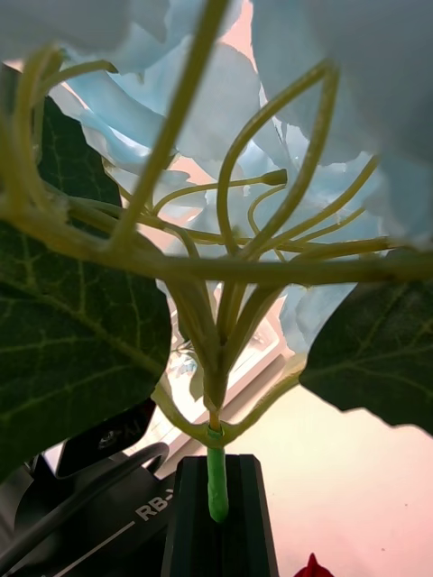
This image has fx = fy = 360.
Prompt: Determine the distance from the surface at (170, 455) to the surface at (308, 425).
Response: 9.5 inches

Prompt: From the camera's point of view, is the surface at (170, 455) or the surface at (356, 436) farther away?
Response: The surface at (170, 455)

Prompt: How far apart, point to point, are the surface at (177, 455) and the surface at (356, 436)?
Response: 12.0 inches

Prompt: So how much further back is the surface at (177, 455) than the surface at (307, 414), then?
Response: 3.4 inches

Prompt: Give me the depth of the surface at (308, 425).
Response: 19.5 inches

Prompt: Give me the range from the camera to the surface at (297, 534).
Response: 15.3 inches

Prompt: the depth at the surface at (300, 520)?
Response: 15.7 inches

